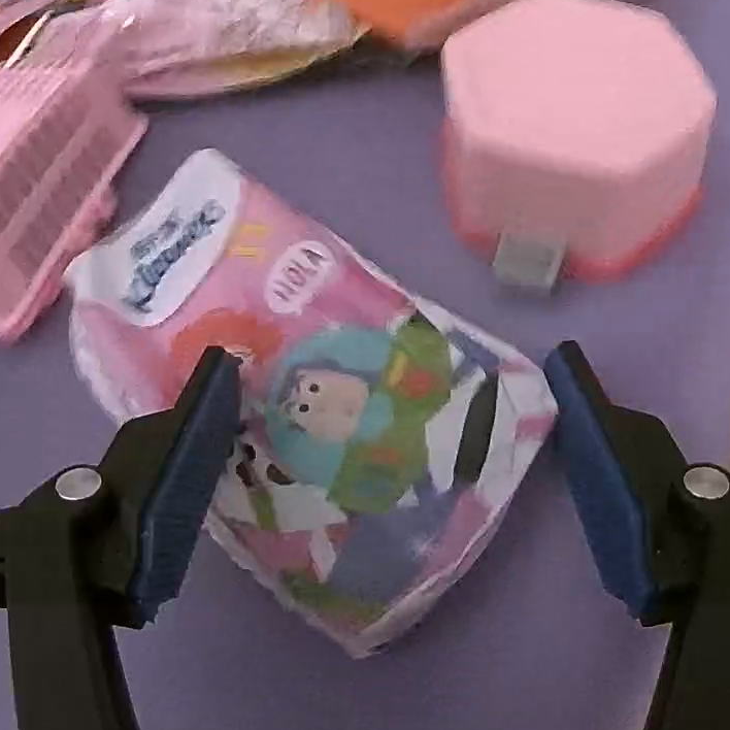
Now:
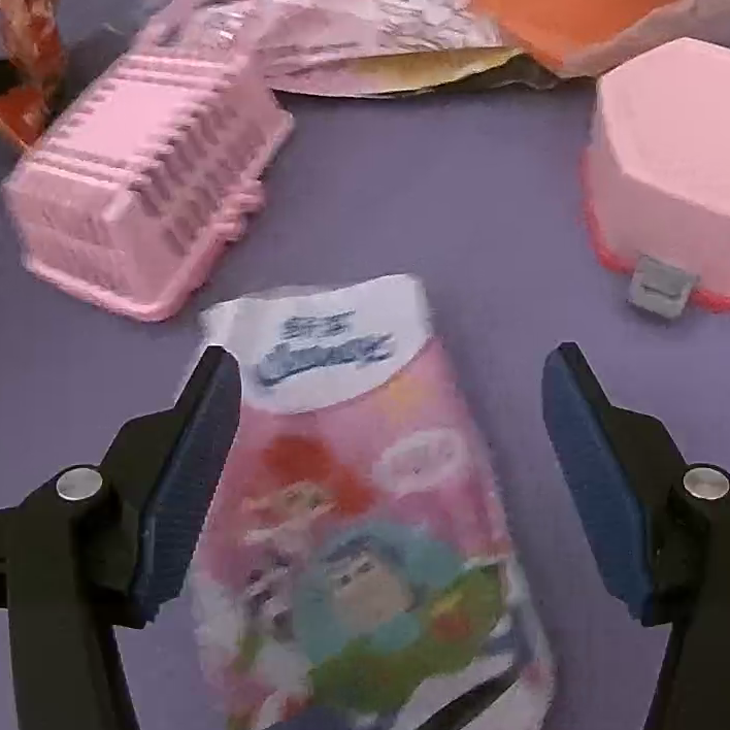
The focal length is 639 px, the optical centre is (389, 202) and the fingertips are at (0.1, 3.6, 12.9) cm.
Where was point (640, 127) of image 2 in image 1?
[487, 85]
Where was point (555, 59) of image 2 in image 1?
[399, 30]
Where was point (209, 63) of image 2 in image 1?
[54, 71]
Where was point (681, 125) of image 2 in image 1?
[534, 79]
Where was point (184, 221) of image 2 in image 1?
[36, 232]
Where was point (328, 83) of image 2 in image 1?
[178, 83]
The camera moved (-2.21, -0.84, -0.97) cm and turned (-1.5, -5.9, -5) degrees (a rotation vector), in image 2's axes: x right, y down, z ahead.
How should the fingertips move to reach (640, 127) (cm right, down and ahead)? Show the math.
Same point in image 1: (487, 85)
Lens distortion: too large to triangulate
Estimated depth ≈ 14.3 cm
Right of the camera ≈ 6.0 cm
Down from the camera ≈ -1.8 cm
From the fingertips = (right, down, depth) − fingertips = (6.0, -1.8, 14.3) − (0.1, 3.6, 12.9) = (5.9, -5.4, 1.4) cm
Would closing now pinch that exact spot? no
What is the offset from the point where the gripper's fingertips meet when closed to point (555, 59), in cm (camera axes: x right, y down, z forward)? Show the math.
Same point in image 1: (399, 30)
Lens distortion: small
With the camera's turn undone = (399, 30) rotated by (1.5, 5.9, 5) degrees = (481, 15)
Shift in x = 481 − 555 = -74 px
Pixels from centre = 481 − 389 = 92 px
Depth = (focal length × move right − pixels from centre × move ahead) / shift = (639 × (-2.21) − 92 × (-0.97)) / (-74) = (-1412.19 − (-89.24)) / (-74) = -1322.95 / (-74) = 17.9 cm
Right of the camera ≈ 4.8 cm
Down from the camera ≈ -4.1 cm
From the fingertips = (right, down, depth) − fingertips = (4.8, -4.1, 17.9) − (0.1, 3.6, 12.9) = (4.7, -7.7, 5.0) cm
Would closing now pinch that exact spot? no
